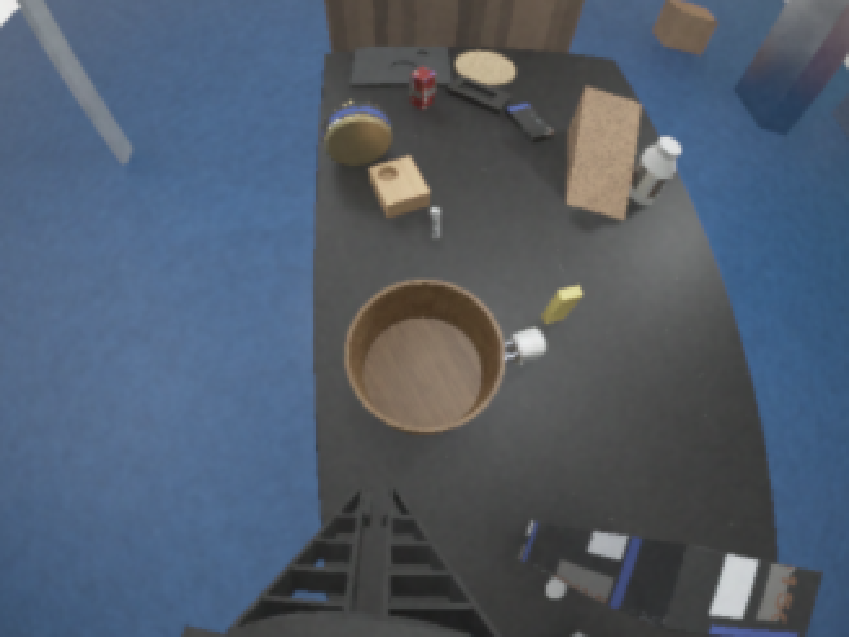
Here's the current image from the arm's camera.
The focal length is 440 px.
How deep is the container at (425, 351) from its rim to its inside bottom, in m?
Roughly 0.067 m.

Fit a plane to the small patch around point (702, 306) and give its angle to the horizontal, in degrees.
Roughly 0°.

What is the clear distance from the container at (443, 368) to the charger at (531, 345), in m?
Roughly 0.010 m.

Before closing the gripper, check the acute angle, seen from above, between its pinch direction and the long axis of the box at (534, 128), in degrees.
Roughly 64°.

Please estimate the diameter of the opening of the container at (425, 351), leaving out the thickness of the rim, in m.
Roughly 0.131 m.

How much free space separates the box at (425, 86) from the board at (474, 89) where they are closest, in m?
Roughly 0.029 m.

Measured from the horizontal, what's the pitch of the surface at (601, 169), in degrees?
Roughly 31°.

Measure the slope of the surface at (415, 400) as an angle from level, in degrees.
Roughly 0°.

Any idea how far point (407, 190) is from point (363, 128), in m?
Roughly 0.092 m.

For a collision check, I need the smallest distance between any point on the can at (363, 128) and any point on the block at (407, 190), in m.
Roughly 0.022 m.

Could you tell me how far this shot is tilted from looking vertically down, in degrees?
Roughly 23°.

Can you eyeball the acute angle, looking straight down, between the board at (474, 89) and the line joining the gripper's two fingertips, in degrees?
Roughly 32°.

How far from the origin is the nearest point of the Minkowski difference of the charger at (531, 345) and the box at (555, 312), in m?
Roughly 0.024 m.

